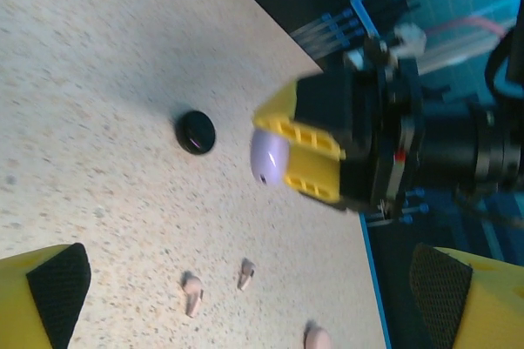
Answer true or false: in the wrist camera view, the gripper is to the right of the beige earbuds at (192, 292).
true
From the camera's view, if a tape measure were pulled out from the gripper to reach the beige earbuds at (192, 292), which way would it extend, left or right?
left
